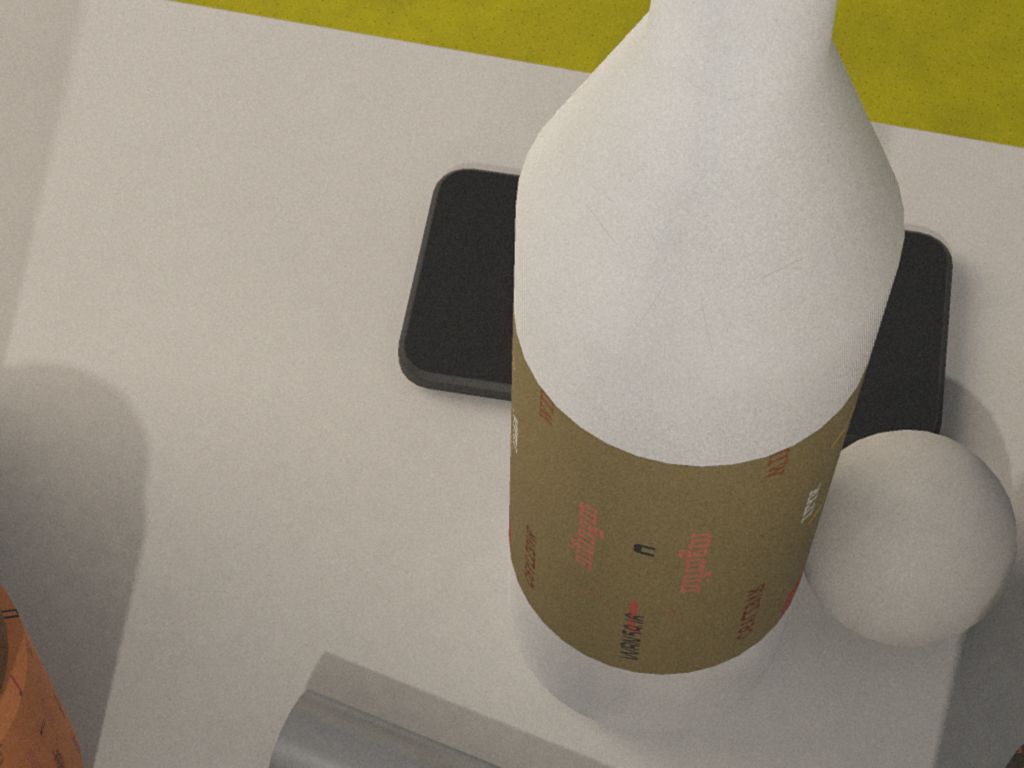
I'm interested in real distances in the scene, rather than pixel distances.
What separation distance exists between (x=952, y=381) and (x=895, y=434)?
0.071 metres

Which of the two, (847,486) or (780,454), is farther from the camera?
(847,486)

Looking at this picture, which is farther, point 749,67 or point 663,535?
point 663,535

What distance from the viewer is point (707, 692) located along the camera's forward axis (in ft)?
1.730

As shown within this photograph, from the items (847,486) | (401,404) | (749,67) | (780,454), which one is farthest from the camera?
(401,404)

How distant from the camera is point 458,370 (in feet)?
1.940

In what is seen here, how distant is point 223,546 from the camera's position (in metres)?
0.572

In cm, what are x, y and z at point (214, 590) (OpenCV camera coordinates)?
(-8.1, 5.6, 56.5)

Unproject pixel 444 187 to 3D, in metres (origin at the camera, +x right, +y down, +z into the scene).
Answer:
(-0.020, -0.059, 0.623)

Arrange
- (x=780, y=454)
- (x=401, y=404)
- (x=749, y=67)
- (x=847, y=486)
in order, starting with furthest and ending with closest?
1. (x=401, y=404)
2. (x=847, y=486)
3. (x=780, y=454)
4. (x=749, y=67)

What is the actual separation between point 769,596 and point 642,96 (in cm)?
16.9

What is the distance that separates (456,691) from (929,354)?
169 mm

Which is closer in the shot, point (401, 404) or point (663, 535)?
point (663, 535)

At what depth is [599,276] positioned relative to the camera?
0.382 meters

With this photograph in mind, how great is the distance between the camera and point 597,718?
545mm

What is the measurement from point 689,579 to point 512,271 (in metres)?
0.169

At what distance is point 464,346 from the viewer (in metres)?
0.595

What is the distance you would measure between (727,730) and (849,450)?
0.265 ft

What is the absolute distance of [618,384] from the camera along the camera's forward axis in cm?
39.7

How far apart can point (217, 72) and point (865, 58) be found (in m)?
1.004

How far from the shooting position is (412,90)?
0.652 metres

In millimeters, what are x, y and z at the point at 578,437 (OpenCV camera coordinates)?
(14, 11, 424)

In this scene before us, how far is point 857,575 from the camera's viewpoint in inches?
20.55
